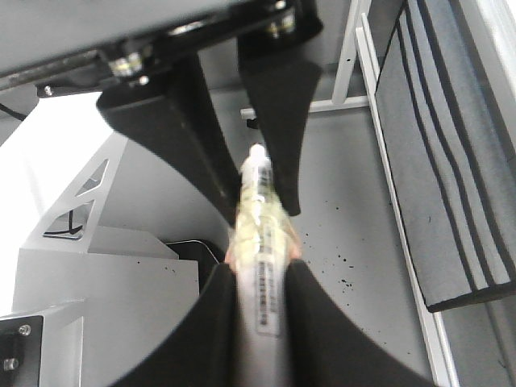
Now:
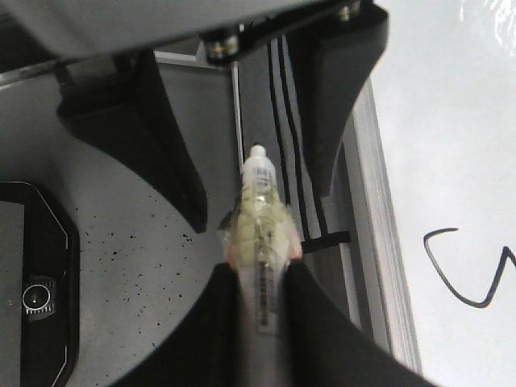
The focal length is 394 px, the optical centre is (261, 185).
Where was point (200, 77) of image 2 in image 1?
[338, 119]
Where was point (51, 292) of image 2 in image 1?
hidden
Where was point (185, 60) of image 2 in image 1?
[321, 105]
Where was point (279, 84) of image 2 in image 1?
[425, 111]
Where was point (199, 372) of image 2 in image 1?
on the gripper
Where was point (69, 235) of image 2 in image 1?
hidden
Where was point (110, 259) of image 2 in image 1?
hidden
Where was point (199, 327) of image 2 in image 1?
on the gripper
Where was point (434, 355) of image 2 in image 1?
out of view
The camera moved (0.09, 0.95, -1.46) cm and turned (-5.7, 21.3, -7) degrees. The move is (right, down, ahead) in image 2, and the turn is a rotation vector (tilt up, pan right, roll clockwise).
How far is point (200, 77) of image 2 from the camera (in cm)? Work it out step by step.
Same point in image 1: (338, 119)
Lens distortion: small
Without the rotation = (338, 119) rotated by (5.7, -21.3, 7) degrees = (200, 79)
Parallax in y = 79 - 77 = 2 px, too small to triangulate
Depth by eye ≈ 121.4 cm
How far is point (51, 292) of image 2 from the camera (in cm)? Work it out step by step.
Same point in image 1: hidden, so can't triangulate
Depth by eye ≈ 78.4 cm
